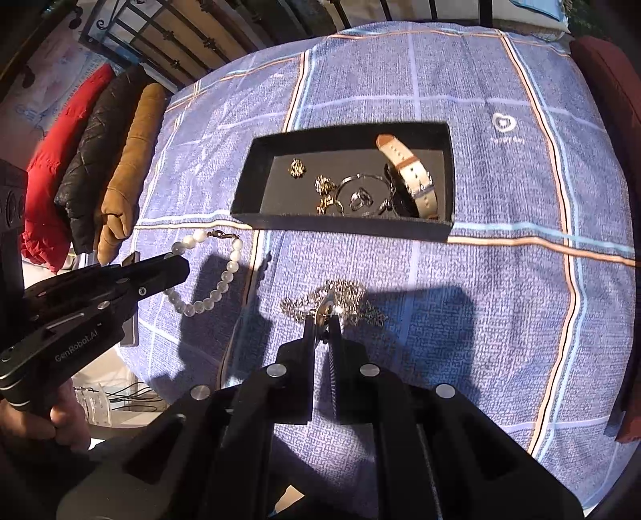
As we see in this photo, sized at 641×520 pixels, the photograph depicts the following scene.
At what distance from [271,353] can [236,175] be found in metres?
0.222

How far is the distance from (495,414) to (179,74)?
1297 mm

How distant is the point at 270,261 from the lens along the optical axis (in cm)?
24.8

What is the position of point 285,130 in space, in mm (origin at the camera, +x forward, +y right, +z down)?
(286, -44, -167)

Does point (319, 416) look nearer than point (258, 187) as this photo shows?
Yes

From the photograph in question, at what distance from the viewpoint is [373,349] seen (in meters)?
0.187

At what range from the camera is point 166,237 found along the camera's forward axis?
324 millimetres

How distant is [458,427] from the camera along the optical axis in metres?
0.049

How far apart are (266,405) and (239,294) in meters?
0.198

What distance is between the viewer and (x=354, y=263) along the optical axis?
21.5cm

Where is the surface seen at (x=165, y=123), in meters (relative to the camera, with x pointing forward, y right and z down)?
(0.451, -0.381, -0.334)

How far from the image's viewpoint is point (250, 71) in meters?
0.353

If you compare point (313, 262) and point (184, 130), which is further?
point (184, 130)

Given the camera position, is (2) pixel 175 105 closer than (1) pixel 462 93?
No

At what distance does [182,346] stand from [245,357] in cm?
10.8

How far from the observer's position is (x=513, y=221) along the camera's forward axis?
0.159 metres

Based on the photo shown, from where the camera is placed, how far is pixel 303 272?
0.756 feet
